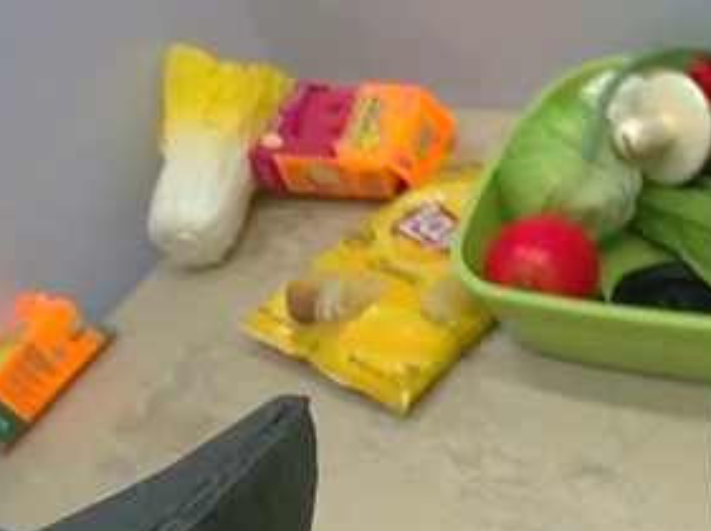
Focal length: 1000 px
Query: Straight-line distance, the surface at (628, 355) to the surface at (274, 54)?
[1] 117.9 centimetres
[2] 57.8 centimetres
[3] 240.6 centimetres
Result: [2]
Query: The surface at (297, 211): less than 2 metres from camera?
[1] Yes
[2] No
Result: [1]
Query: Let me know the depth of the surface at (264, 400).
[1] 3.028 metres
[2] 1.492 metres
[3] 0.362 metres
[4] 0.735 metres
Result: [4]
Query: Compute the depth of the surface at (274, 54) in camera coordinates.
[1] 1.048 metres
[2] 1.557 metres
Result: [1]
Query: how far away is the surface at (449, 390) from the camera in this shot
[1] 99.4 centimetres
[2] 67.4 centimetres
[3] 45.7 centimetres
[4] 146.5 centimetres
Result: [2]
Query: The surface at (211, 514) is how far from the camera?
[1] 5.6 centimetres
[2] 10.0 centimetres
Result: [2]
